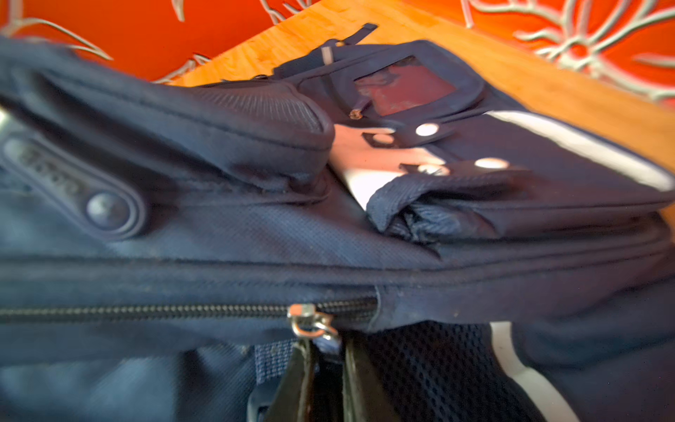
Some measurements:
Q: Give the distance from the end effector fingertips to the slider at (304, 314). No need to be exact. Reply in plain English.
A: The distance separating the slider at (304, 314) from the fingertips is 3 cm.
